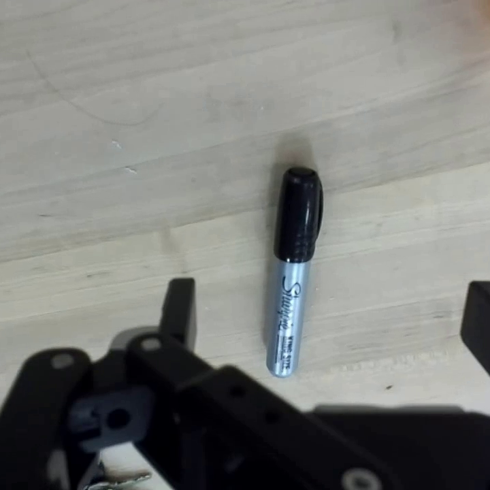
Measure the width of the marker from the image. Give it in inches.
0.9 in

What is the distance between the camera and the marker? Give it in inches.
11.2 in

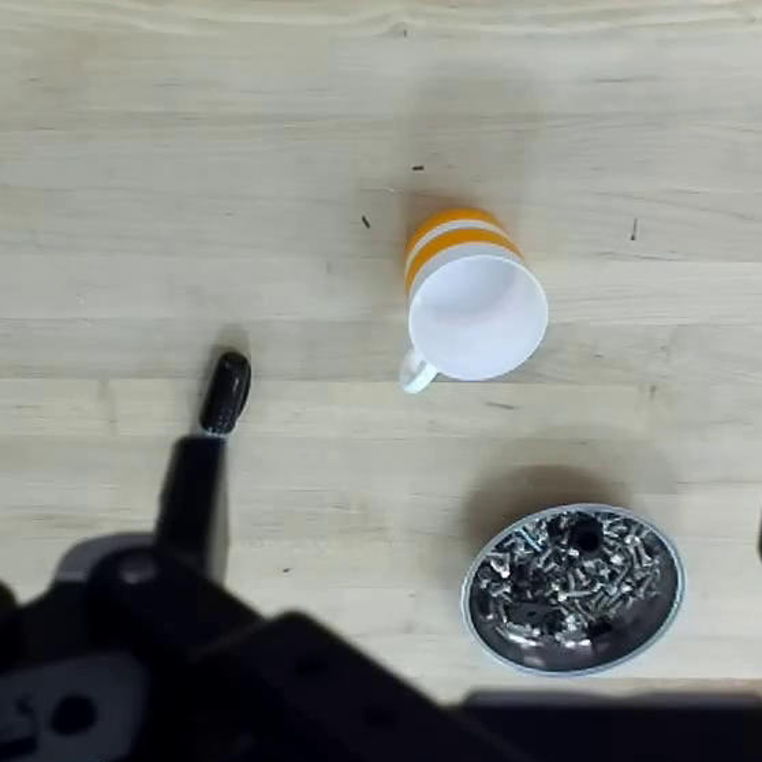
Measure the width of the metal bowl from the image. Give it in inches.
5.8 in

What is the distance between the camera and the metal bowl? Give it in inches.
27.4 in

